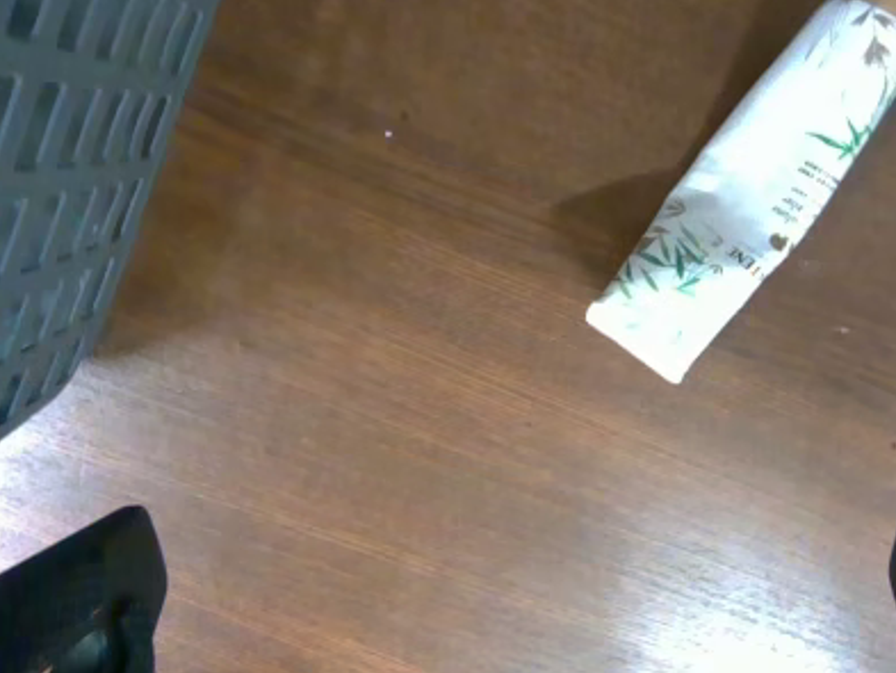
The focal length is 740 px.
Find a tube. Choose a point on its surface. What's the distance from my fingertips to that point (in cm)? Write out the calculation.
Where the fingertips would meet: pixel (525, 544), depth ≈ 9.5 cm
Tube: pixel (746, 201), depth ≈ 33.7 cm
Forward = object depth - fingertip depth = 33.7 - 9.5 = 24.2 cm
Right of the fingertips ≈ 9.8 cm
Down from the fingertips ≈ -7.0 cm
Distance = √(forward² + right² + down²) = √(24.2² + 9.8² + (-7.0)²) = 27.0 cm
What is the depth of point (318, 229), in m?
0.358
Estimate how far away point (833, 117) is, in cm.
31.4
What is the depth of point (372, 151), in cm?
35.4
